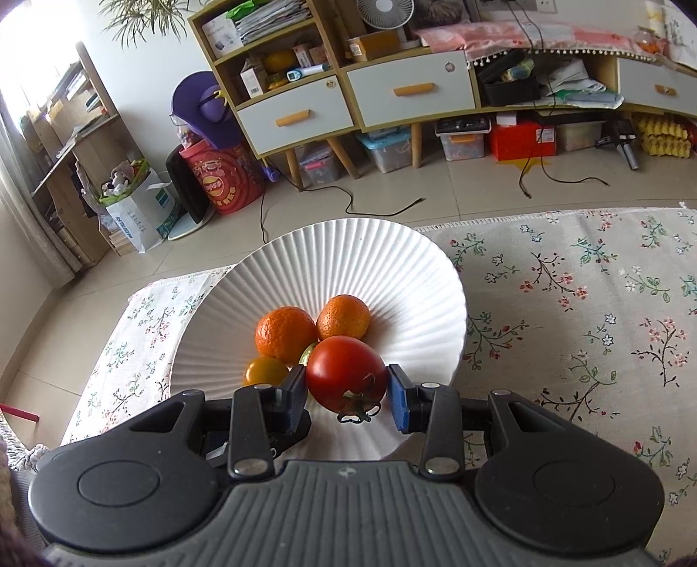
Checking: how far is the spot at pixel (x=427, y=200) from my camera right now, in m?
0.90 m

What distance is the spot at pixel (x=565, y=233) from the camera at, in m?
0.23 m

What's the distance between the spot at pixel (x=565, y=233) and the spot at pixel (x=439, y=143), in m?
0.95 m

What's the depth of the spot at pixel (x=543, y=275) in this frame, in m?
0.21 m

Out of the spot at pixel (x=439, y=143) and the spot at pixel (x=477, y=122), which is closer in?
the spot at pixel (x=477, y=122)

